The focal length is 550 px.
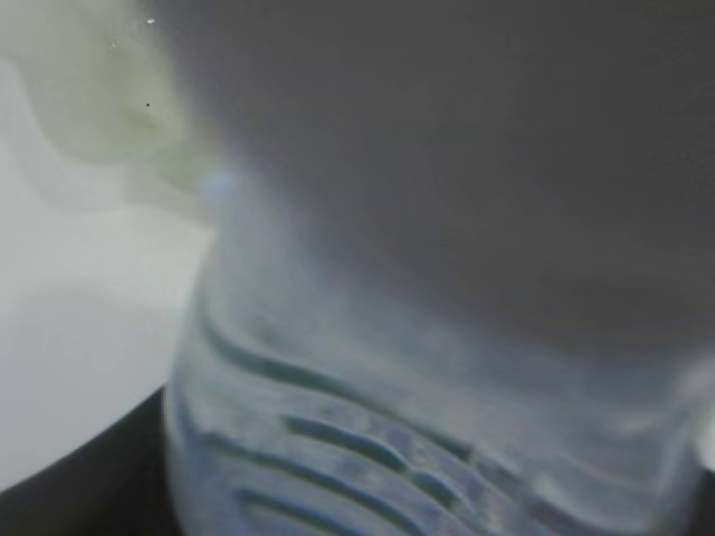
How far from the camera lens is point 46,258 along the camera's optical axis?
20.8 centimetres

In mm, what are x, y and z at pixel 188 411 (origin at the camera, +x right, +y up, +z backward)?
(-29, -28, -95)

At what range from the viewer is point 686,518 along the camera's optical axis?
6.4 cm

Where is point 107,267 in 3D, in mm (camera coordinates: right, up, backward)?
(-94, -7, -207)

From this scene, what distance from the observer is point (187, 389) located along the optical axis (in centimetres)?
10.0

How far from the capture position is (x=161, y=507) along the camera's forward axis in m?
0.084

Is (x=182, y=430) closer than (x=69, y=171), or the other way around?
(x=182, y=430)

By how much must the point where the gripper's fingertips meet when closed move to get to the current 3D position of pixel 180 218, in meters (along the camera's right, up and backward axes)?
(-0.075, 0.044, -0.104)

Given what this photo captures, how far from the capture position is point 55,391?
17.9 centimetres

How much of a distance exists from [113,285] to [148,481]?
13.9cm

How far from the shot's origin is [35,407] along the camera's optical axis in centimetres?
17.6

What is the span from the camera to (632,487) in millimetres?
74

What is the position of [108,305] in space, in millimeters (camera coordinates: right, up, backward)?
(-89, -20, -198)

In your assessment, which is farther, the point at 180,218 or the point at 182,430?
the point at 180,218

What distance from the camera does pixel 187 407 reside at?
0.313 feet

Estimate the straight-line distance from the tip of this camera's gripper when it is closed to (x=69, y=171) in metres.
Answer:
0.179

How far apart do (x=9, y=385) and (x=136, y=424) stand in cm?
12.1

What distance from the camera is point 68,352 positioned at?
0.614 feet

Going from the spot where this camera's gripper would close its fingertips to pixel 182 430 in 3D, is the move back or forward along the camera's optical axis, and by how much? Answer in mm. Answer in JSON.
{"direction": "back", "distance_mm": 29}

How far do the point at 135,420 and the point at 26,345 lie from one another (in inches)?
4.89

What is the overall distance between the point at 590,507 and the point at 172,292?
0.161m

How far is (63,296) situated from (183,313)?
0.143ft

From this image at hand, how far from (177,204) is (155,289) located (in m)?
0.043
